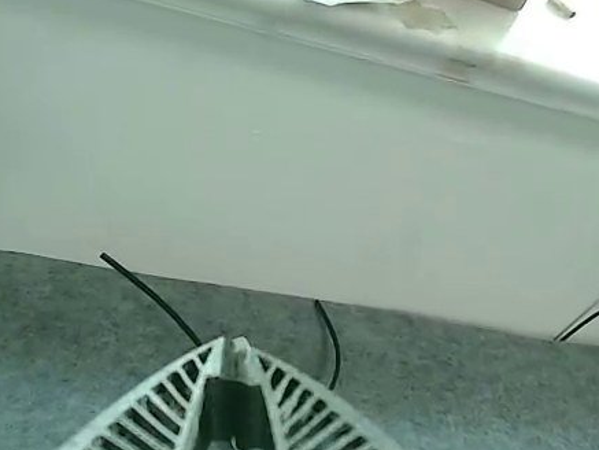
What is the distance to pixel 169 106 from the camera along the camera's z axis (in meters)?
0.389

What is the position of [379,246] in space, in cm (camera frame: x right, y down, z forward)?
(6.4, 1.7, 49.7)

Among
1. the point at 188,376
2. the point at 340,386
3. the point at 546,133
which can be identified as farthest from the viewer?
the point at 340,386

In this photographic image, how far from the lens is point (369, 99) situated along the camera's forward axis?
394mm

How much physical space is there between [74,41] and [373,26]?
16.9cm

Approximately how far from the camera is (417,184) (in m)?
0.451

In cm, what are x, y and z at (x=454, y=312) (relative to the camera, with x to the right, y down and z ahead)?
(14.1, 8.0, 56.5)

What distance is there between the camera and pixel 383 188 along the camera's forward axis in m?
0.452

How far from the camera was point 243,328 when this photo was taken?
49.2 cm

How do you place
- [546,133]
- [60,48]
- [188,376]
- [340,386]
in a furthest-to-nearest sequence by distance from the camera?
1. [340,386]
2. [546,133]
3. [60,48]
4. [188,376]

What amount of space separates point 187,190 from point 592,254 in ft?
1.108

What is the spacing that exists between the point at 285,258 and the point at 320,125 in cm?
13.4

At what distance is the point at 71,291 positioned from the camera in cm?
46.8

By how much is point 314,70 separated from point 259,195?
0.360 feet

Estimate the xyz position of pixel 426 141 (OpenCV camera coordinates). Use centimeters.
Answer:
(8.7, -5.6, 42.3)

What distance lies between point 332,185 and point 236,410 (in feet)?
1.103

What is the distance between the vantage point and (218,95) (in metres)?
0.385

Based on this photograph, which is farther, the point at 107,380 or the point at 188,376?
the point at 107,380

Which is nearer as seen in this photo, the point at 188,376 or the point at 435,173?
the point at 188,376

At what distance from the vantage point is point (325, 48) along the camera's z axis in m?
0.345

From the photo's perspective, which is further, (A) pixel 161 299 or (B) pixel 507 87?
(A) pixel 161 299

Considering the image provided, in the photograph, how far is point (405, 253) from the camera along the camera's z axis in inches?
19.85

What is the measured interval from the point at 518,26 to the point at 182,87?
209 mm
